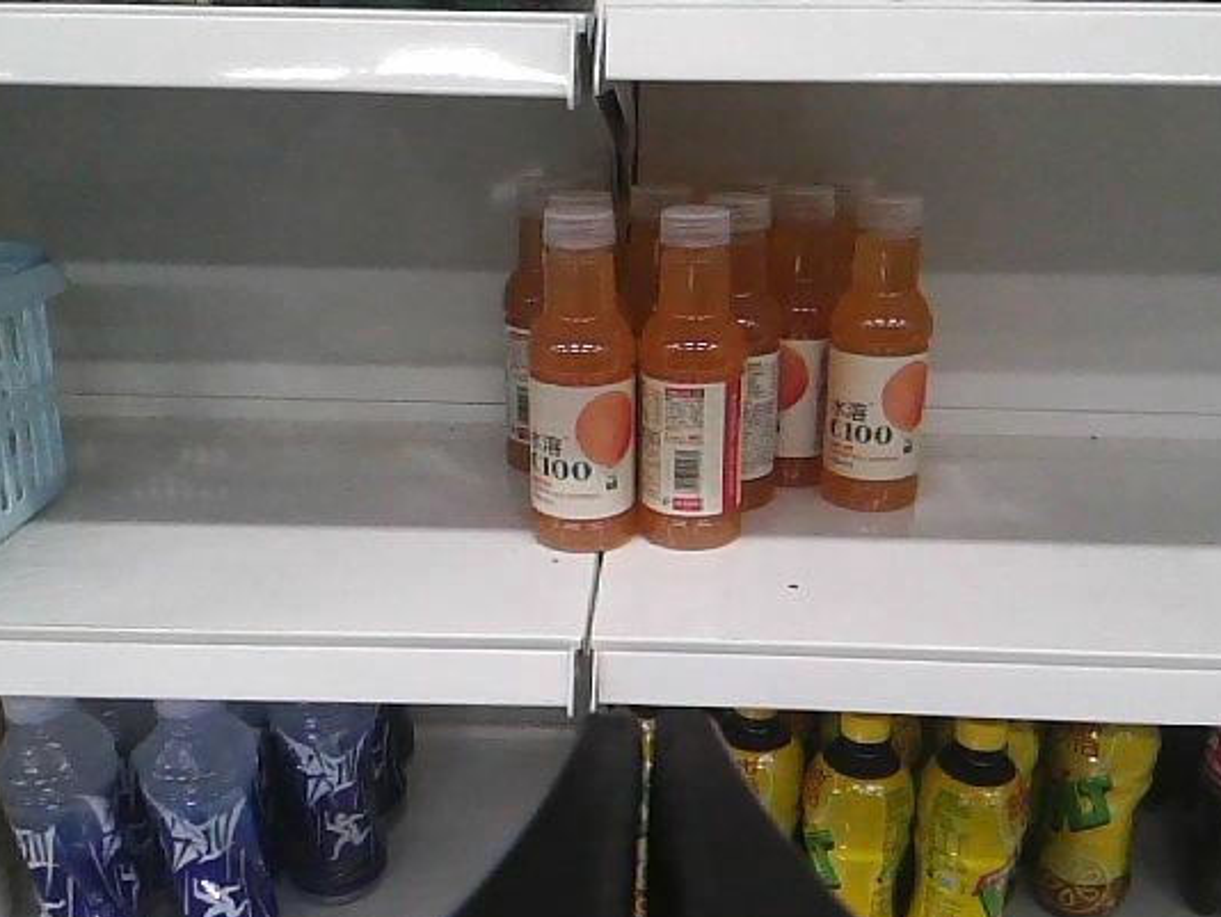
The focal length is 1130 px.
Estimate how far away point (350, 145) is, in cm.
81.3
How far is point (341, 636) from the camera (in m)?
0.582
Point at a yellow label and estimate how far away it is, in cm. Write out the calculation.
Position in the image: (856, 828)
Opposite edges: (805, 841), (904, 854)
Apparent span = √((904 − 805)² + (854 − 841)²) = 100 px
Physical span ≈ 6.1 cm
Distance from the camera = focal length × physical span ÷ apparent span = 1130 × 6.1 ÷ 100 = 68.9 cm
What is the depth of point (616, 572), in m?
0.649
